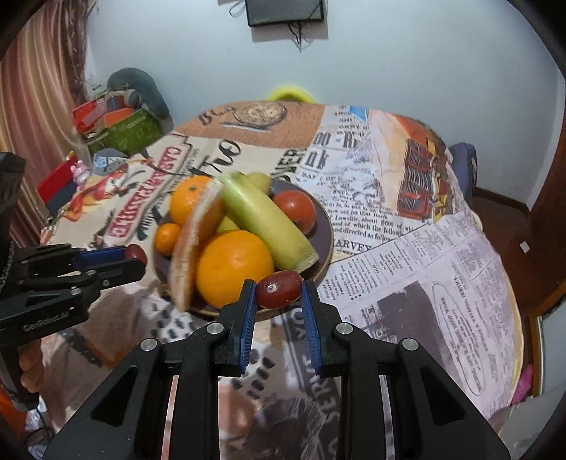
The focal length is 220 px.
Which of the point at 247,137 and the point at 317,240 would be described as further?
the point at 247,137

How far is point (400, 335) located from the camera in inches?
5.97

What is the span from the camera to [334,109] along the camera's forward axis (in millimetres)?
457

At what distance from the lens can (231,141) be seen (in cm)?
41.5

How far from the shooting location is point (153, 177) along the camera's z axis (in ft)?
1.15

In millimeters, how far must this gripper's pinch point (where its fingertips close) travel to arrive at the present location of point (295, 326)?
61

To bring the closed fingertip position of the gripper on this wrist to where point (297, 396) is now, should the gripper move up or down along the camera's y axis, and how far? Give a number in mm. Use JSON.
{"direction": "down", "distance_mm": 87}

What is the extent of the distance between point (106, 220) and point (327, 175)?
35.9 cm

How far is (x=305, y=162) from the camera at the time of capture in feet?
1.11

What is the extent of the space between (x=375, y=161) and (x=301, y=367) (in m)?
0.30

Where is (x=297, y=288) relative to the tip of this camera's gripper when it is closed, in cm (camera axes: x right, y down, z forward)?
(1.0, -0.7, -1.2)

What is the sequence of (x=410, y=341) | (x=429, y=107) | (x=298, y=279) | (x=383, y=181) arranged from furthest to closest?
(x=429, y=107)
(x=383, y=181)
(x=298, y=279)
(x=410, y=341)

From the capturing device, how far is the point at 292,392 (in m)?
0.14

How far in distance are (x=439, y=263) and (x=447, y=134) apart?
1285mm

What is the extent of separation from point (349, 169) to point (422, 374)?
307 millimetres

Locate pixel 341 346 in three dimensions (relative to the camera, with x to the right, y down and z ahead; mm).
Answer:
(24, 41, 70)

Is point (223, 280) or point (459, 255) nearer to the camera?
point (223, 280)

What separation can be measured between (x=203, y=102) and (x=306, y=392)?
1.52m

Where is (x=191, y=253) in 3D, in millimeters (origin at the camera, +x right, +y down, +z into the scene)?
(-60, 13, 147)

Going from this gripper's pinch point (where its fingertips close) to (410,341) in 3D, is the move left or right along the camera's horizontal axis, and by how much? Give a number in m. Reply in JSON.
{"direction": "right", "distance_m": 0.048}

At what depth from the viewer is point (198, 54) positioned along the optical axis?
36.66 inches

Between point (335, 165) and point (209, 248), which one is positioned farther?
point (335, 165)

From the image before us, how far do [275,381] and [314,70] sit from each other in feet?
4.20

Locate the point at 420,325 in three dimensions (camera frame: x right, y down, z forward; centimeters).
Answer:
(12.9, 8.2, 15.3)

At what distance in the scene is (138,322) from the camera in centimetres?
17.2

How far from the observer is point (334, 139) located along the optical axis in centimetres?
38.0

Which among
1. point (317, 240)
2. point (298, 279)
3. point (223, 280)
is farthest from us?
point (317, 240)
